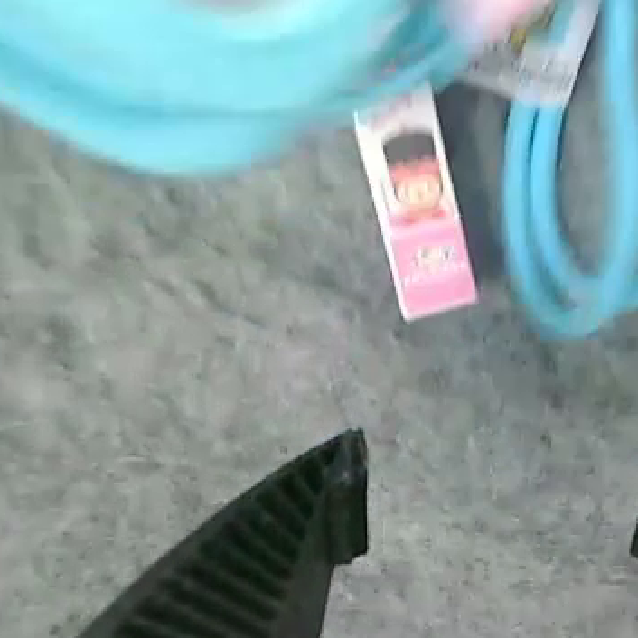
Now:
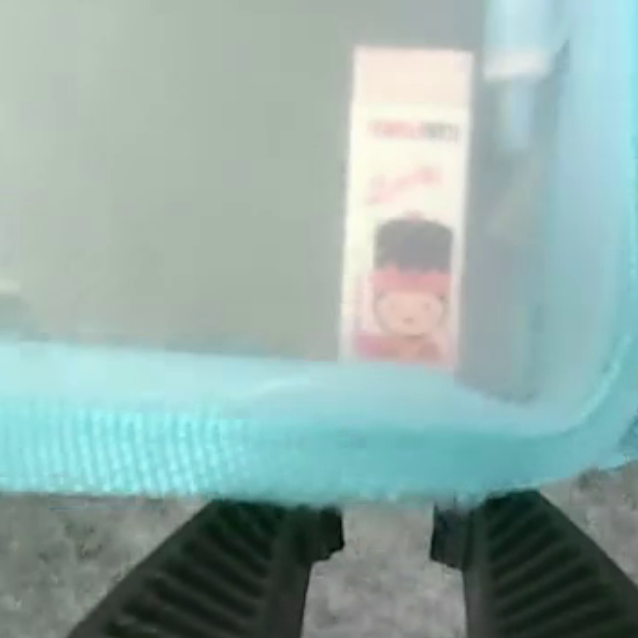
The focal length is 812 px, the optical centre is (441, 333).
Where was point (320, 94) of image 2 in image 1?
out of view
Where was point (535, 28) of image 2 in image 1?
out of view
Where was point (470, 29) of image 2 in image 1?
out of view
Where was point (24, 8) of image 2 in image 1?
out of view
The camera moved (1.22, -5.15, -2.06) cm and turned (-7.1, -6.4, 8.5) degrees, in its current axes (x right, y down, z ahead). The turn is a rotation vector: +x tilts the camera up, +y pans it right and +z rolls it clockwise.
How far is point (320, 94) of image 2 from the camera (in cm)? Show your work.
In image 1: out of view, so can't triangulate
Estimated depth: about 16.5 cm
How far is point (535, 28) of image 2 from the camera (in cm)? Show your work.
In image 1: out of view, so can't triangulate
Estimated depth: about 16.0 cm
